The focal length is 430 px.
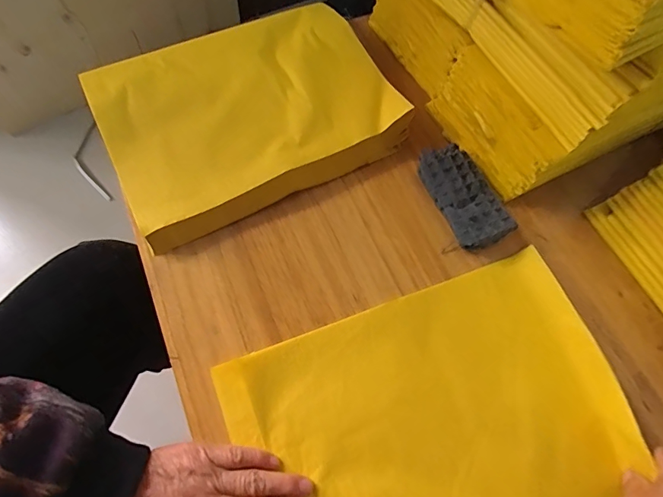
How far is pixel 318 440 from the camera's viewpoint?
0.356m

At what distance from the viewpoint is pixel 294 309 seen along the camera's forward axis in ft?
1.305

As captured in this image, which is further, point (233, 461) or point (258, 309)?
point (258, 309)

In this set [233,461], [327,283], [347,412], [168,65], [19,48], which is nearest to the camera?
[233,461]

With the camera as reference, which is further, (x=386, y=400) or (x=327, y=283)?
(x=327, y=283)

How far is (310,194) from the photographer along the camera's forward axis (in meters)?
0.442

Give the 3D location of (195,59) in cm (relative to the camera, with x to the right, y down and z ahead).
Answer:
(-14.9, -20.6, 45.8)

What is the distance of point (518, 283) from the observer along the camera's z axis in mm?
406

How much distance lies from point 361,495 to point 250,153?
318 millimetres

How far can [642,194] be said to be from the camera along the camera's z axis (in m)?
0.417

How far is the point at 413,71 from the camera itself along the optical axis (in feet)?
1.694

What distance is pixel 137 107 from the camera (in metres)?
0.431

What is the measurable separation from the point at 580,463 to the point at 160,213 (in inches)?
15.92

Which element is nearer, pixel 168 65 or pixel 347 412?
pixel 347 412

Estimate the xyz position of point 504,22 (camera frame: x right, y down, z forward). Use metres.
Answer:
(0.151, -0.200, 0.393)

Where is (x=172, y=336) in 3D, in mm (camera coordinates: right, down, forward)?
(-142, 78, 375)

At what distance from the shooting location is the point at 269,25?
0.498 metres

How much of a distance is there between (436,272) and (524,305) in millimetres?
79

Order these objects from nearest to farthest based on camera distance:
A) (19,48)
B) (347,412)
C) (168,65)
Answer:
1. (347,412)
2. (168,65)
3. (19,48)

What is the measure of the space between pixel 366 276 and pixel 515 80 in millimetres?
221

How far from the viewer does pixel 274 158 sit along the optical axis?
424 millimetres

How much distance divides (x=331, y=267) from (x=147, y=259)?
0.576 feet

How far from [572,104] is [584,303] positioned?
184 mm
